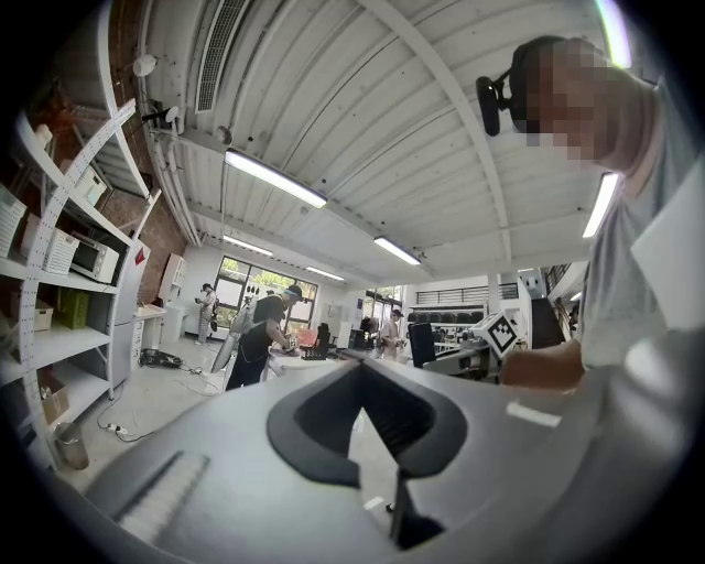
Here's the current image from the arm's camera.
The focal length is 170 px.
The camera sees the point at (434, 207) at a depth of two hundred fifteen centimetres.
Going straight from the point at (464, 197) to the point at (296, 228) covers three hundred one centimetres.
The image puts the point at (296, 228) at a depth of three hundred twenty-four centimetres.
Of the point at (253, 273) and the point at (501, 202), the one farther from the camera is the point at (253, 273).
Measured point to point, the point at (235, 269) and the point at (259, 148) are four hundred thirty-seven centimetres apart.
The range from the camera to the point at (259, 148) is one hundred forty-nine centimetres.
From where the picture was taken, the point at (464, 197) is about one hundred eighty-four centimetres away.
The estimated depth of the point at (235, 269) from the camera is four hundred sixty-six centimetres.
